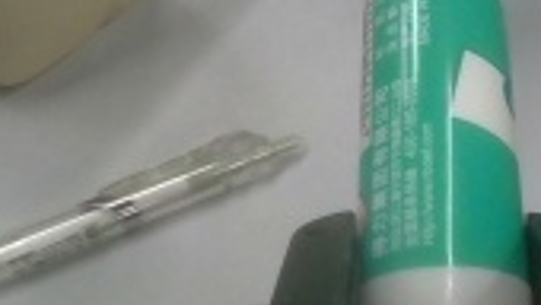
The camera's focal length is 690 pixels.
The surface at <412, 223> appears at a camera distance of 0.084m.
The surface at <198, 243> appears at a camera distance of 0.201m.
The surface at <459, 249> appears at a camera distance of 0.080m.
